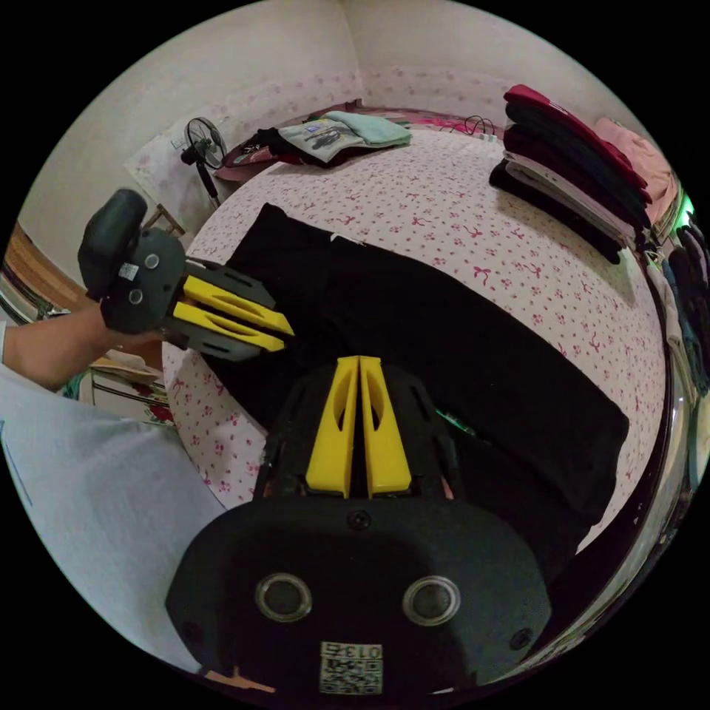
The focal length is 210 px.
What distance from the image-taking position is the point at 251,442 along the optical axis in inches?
7.61

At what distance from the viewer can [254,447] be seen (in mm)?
191

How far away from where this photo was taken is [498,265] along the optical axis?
215 mm

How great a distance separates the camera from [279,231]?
0.277 m

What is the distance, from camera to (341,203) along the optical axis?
0.999 feet

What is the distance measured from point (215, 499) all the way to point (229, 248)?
408mm

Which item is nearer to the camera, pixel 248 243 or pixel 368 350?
pixel 368 350

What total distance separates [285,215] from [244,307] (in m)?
0.244

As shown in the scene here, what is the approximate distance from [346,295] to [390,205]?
20.7 centimetres

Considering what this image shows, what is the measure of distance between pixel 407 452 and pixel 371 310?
6.49 inches

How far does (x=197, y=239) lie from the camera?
370 millimetres

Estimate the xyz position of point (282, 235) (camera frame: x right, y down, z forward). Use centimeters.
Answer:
(-11.0, -19.0, 27.2)

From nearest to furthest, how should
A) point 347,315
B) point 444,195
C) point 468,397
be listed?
point 468,397 < point 347,315 < point 444,195

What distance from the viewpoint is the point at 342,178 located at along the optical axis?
342 millimetres

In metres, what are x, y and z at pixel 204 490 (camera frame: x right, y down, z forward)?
(-0.177, 0.154, 0.175)

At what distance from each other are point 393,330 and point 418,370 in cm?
4.6

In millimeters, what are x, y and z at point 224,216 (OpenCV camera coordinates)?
(-327, -359, 381)

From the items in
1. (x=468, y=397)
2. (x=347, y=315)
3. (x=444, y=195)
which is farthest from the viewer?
(x=444, y=195)

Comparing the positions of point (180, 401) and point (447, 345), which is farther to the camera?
point (180, 401)

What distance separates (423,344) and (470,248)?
0.169m

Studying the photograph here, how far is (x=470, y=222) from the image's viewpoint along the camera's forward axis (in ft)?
0.808

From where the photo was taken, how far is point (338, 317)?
21.1cm

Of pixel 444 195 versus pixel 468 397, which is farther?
pixel 444 195
